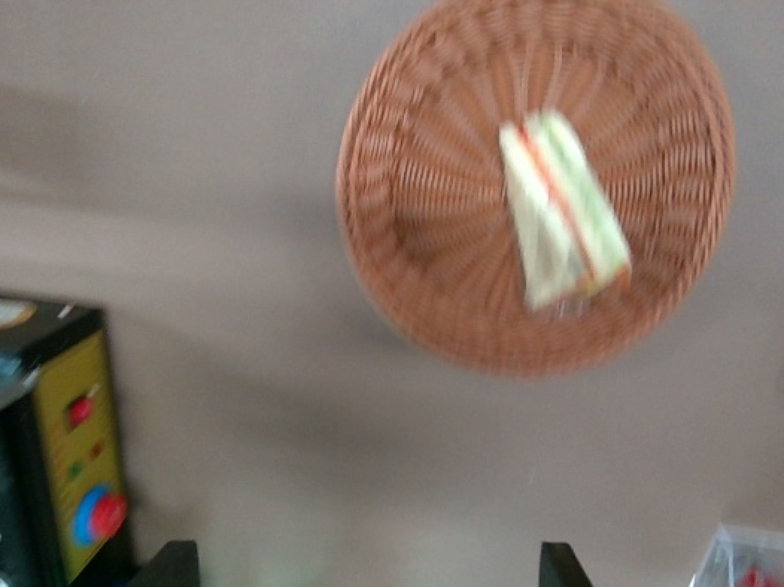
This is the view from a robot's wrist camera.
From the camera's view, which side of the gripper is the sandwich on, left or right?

right

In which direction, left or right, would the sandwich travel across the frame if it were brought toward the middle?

left

